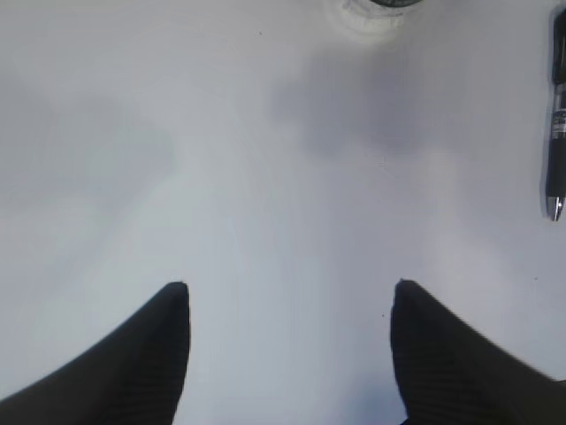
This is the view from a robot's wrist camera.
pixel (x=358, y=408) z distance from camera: 0.291 metres
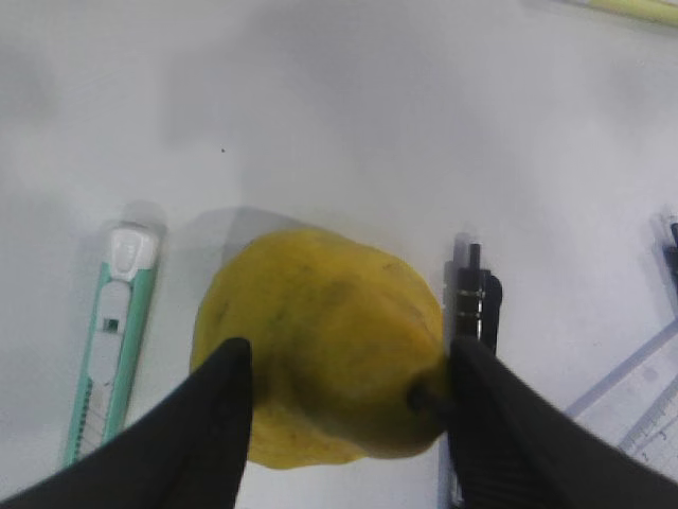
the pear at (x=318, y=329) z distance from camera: 0.112 metres
